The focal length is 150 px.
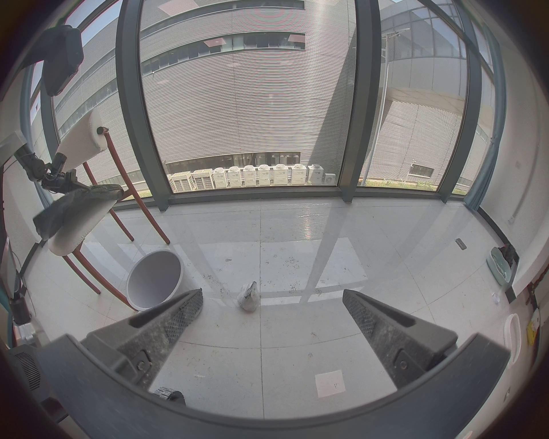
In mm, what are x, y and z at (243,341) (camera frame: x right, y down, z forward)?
(-111, 438, 439)

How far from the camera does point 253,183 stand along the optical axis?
3.693ft

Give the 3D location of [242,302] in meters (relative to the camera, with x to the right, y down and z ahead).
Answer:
(-0.122, 0.315, 0.519)

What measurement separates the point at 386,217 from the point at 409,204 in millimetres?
470

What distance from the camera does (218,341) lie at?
433 millimetres

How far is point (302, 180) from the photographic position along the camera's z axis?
1.130m

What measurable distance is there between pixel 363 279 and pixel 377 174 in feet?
3.137

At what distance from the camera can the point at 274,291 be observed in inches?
23.39

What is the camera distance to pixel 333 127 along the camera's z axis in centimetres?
87.1

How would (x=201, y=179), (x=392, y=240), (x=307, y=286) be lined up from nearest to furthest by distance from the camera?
(x=307, y=286) → (x=392, y=240) → (x=201, y=179)

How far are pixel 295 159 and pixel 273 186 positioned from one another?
0.269 metres

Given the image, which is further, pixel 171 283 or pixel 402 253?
pixel 402 253

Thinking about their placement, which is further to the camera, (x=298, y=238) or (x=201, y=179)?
(x=201, y=179)

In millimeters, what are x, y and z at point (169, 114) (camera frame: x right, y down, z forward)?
(-699, -715, 724)

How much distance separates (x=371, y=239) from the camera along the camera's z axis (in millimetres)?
787

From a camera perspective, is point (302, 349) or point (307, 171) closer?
point (302, 349)

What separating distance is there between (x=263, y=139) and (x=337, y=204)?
0.715 meters

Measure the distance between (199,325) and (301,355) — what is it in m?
0.402

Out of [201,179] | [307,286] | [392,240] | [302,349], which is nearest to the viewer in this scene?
[302,349]

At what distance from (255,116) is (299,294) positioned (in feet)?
3.370

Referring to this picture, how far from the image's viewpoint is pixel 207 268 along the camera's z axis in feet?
2.215

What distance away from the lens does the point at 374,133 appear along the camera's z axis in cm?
85.9

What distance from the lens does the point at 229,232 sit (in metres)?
0.863
